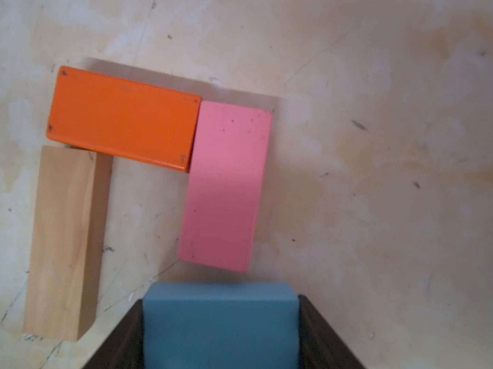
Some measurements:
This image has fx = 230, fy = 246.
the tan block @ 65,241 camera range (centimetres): 9.7
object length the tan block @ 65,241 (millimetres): 75
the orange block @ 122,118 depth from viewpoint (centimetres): 9.4
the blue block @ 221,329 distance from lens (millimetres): 81
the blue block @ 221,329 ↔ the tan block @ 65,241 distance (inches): 2.8
